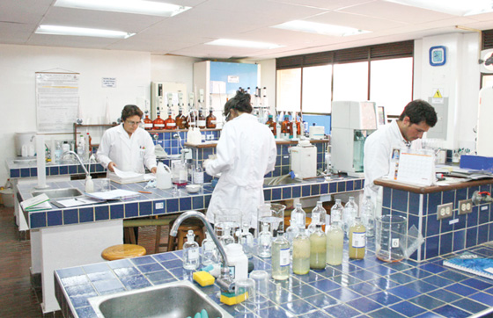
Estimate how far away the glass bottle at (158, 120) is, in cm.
701.4
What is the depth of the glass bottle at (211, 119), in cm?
705.1
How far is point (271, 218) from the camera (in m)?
2.527
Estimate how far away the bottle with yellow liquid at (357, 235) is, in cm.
225.6
